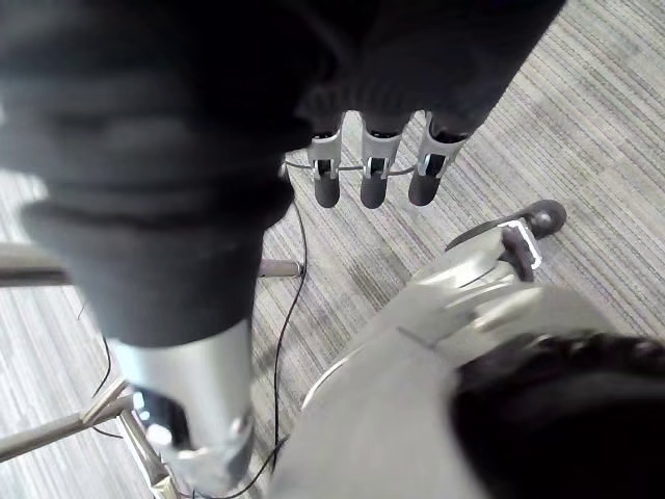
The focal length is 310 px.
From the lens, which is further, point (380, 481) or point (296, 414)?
point (296, 414)

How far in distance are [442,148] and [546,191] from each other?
1.738 feet

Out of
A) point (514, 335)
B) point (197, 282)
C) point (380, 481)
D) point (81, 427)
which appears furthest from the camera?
point (81, 427)

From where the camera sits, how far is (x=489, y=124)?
574mm

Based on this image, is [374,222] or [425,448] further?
[374,222]

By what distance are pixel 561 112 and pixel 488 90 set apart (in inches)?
24.33

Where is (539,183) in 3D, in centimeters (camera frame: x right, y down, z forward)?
(37.2, -13.7, 54.2)

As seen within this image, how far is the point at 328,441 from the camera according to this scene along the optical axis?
14.0 cm

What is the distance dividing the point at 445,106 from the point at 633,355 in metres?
0.116

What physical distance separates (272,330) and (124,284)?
65.0 centimetres

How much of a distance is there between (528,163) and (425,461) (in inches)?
23.47

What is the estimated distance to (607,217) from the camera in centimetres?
50.6

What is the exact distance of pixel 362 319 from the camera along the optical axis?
2.038ft

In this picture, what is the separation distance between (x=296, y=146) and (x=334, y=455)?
0.417 feet

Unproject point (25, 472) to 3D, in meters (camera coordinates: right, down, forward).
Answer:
(-0.955, 0.672, 0.987)

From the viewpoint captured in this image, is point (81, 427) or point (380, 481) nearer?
point (380, 481)

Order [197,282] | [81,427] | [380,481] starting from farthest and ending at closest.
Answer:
[81,427] > [380,481] > [197,282]

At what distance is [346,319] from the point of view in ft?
2.074

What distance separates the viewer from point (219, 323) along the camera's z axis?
7.2 cm

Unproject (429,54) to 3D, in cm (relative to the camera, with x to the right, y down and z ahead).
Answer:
(2.2, -4.3, 6.5)

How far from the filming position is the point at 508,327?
182mm

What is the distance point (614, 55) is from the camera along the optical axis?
50.9 centimetres

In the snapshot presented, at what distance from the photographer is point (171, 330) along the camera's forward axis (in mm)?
68
